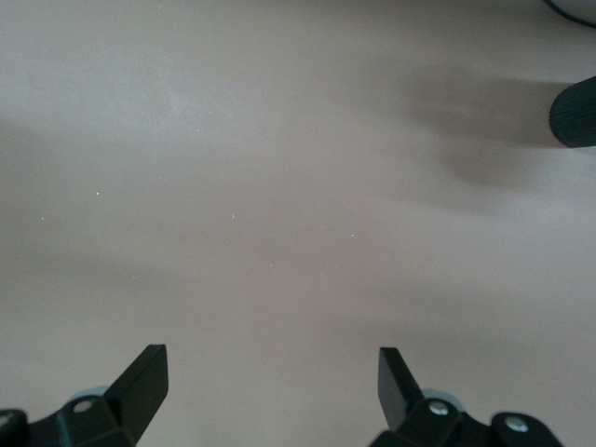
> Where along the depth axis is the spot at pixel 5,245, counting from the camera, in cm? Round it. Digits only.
59
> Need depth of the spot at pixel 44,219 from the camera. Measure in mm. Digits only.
582
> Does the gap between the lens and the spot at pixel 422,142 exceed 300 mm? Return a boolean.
True
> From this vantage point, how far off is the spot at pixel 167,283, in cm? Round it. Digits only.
59
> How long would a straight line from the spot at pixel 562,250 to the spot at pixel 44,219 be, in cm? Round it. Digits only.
83
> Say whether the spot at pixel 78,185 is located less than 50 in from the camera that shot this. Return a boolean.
True
